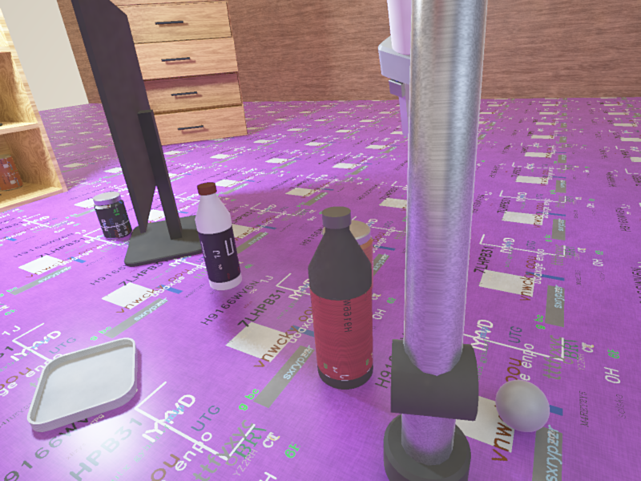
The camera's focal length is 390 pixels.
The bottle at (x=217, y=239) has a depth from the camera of 639 mm.
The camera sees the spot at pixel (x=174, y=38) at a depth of 1793 mm.
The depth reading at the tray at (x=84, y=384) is 496 mm.
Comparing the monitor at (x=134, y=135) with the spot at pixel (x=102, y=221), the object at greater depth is the spot at pixel (x=102, y=221).
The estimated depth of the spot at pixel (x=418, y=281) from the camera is 282 mm.
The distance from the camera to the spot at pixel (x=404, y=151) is 1481 mm.
